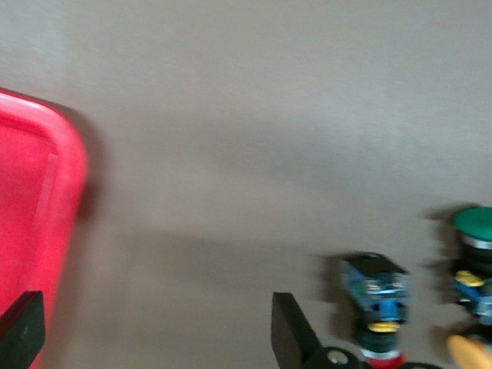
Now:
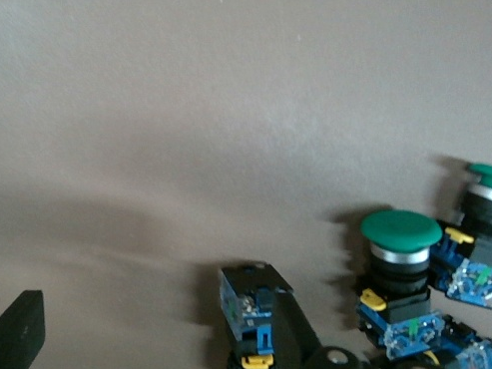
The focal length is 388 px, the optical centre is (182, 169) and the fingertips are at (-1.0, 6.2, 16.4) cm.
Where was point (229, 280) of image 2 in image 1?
[354, 267]
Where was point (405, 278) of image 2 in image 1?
out of view
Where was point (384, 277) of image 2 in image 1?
[477, 260]
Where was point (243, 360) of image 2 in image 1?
[369, 326]
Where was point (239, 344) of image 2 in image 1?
[366, 314]
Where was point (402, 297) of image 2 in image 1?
out of view
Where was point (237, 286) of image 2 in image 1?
[363, 271]
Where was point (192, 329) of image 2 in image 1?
[322, 306]
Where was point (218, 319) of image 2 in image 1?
[343, 298]
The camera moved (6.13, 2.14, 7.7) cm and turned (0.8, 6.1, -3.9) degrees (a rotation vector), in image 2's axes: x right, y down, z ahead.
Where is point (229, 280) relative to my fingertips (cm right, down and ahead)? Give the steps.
Same point in image 1: (354, 267)
Lens distortion: small
Without the rotation = (354, 267) rotated by (-0.8, -6.1, 3.9) degrees = (300, 279)
Parallax in x = 300 - 229 = 71 px
Pixels from centre = 300 - 182 = 118 px
Depth = (focal length * move right - pixels from centre * move ahead) / parallax = (388 * 6.13 - 118 * 7.7) / 71 = (2378.44 - 908.6) / 71 = 1469.84 / 71 = 20.7 cm
Right of the camera = (x - centre x) * depth / focal length = (229 - 182) * 20.7 / 388 = 2.5 cm
Down from the camera = (y - centre y) * depth / focal length = (280 - 169) * 20.7 / 388 = 5.9 cm
From the fingertips = (right, down, depth) - fingertips = (2.5, 5.9, 20.7) - (-1.0, 6.2, 16.4) = (3.5, -0.3, 4.3) cm
Between the fingers? no
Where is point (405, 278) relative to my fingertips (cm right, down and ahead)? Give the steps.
Same point in image 1: out of view, so can't triangulate
Depth ≈ 20.5 cm
Right of the camera = (x - centre x) * depth / focal length = (405 - 182) * 20.5 / 388 = 11.8 cm
Down from the camera = (y - centre y) * depth / focal length = (278 - 169) * 20.5 / 388 = 5.8 cm
From the fingertips = (right, down, depth) - fingertips = (11.8, 5.8, 20.5) - (-1.0, 6.2, 16.4) = (12.8, -0.4, 4.1) cm
Between the fingers? no
